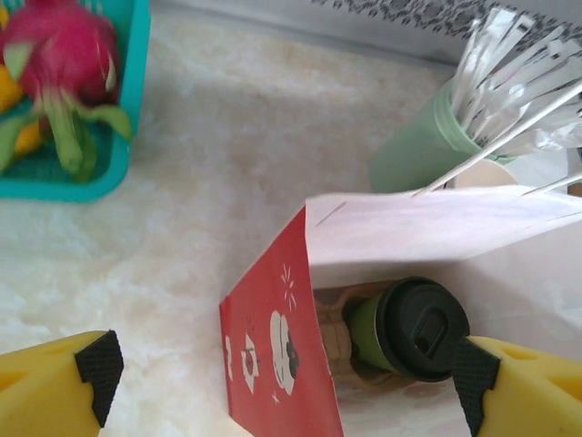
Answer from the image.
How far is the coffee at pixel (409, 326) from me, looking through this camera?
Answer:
Relative to the camera, the coffee at pixel (409, 326) sits at a depth of 292 millimeters.
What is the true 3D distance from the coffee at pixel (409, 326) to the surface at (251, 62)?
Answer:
Measured in 3D, the distance from the coffee at pixel (409, 326) to the surface at (251, 62) is 398 millimeters.
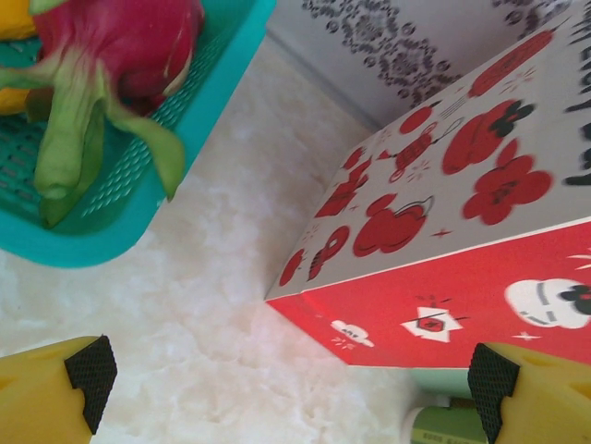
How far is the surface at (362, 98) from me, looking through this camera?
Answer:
Relative to the camera, the surface at (362, 98) sits at a depth of 470 millimeters.
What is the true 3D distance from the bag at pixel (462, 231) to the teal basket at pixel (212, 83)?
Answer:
Measured in 3D, the distance from the bag at pixel (462, 231) to the teal basket at pixel (212, 83) is 160 millimeters.
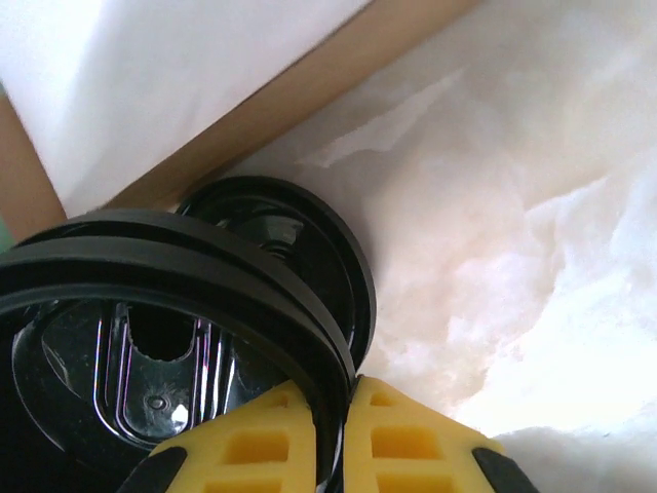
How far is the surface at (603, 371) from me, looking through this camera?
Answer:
Relative to the camera, the surface at (603, 371) sits at a depth of 128 millimeters.
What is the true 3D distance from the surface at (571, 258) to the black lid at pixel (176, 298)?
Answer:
Measured in 3D, the distance from the surface at (571, 258) to the black lid at pixel (176, 298) is 115 millimeters.
